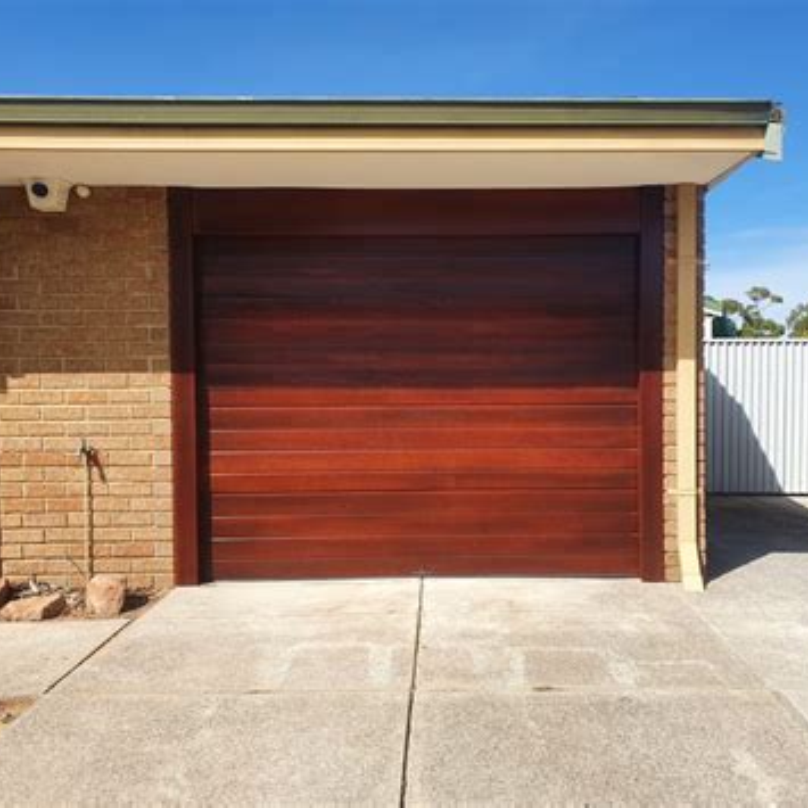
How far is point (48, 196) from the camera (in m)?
5.285
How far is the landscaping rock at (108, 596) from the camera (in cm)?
517.2
